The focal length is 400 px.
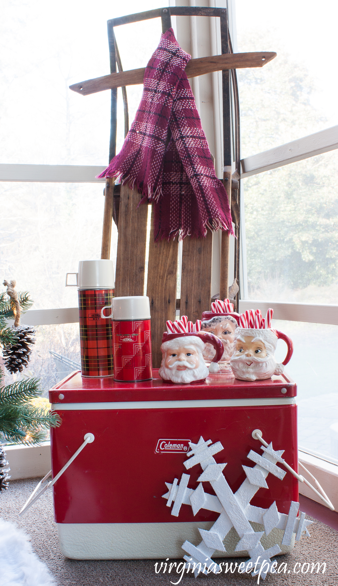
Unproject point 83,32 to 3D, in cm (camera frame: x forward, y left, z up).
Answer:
(129, 27, 84)

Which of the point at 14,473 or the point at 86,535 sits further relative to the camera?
the point at 14,473

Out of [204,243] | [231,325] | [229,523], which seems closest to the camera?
[229,523]

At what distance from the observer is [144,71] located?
1162mm

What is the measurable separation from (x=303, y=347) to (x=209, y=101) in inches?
34.2

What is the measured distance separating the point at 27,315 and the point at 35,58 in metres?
0.81

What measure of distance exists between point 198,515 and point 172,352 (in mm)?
328

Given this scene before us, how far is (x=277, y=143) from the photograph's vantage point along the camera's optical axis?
121cm

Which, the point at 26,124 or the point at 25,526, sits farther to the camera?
the point at 26,124

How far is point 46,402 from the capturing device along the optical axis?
1351 mm

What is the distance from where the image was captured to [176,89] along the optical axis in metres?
1.12

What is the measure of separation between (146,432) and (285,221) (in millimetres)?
738

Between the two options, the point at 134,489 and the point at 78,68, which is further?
the point at 78,68

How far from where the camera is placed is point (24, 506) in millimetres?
806

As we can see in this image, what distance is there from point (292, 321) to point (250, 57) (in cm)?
75

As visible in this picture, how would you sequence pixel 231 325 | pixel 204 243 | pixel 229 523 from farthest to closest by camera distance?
pixel 204 243 → pixel 231 325 → pixel 229 523

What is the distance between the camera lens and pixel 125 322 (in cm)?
86

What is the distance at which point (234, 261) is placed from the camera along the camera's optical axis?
126cm

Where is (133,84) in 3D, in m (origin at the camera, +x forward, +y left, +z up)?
(1.18, 0.10, 0.61)

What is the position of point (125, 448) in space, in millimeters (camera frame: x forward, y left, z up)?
(816, 89, -316)

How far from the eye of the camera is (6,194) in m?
1.27

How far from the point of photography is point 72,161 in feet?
4.32

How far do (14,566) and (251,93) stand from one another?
1394mm
